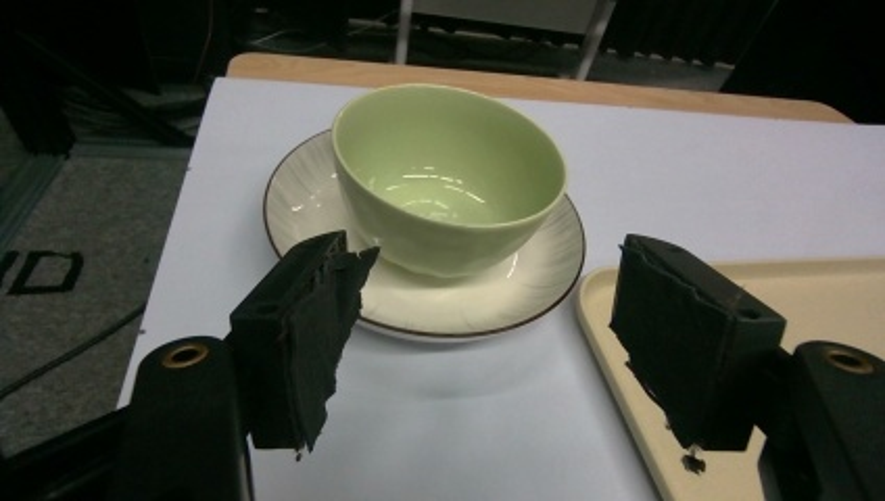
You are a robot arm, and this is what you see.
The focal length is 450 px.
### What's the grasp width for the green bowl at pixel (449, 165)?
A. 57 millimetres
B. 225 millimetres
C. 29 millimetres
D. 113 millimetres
D.

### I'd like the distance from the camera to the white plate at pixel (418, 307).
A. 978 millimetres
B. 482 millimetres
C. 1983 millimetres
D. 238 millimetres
D.

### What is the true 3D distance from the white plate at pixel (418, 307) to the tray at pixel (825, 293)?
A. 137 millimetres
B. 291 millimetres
B.

